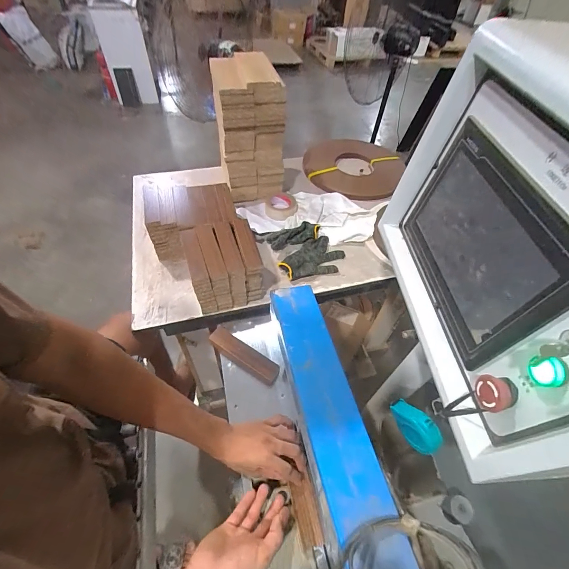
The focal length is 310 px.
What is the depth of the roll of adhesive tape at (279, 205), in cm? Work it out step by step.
Opposite edges: (265, 206), (297, 206)
True span ≈ 11.0 cm
Span in the image = 297 - 265 = 32 px
Depth = focal length × true span / span in the image = 310 × 11.0 / 32 = 106.6 cm
